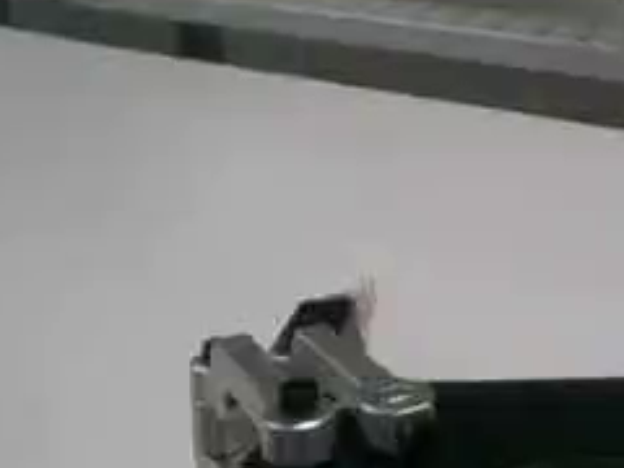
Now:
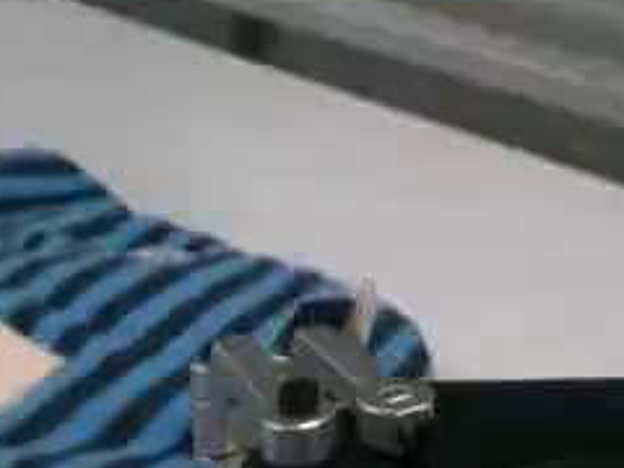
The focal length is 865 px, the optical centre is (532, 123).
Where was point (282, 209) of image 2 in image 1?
[280, 186]
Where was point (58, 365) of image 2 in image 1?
moved
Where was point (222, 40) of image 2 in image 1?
[165, 48]
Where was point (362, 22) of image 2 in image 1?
[308, 13]
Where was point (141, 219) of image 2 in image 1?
moved
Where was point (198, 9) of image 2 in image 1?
[140, 25]
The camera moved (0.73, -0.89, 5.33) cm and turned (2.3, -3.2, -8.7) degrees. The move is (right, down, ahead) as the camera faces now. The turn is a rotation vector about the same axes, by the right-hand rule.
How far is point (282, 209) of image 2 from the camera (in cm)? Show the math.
Same point in image 1: (280, 186)
Lens distortion: small
Corrected for the turn = (280, 186) rotated by (-2.3, 3.2, 8.7) degrees = (322, 185)
Disparity in x = 322 − 282 = 40 px
Pixels from centre = 322 − 532 = -210 px
Depth = (focal length × move right − pixels from centre × move ahead) / disparity = (865 × 0.73 − (-210) × 5.33) / 40 = (631.45 − (-1119.3)) / 40 = 1750.75 / 40 = 43.8 cm
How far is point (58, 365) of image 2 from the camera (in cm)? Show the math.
Same point in image 1: it moved, so can't triangulate
Estimated depth ≈ 28.7 cm
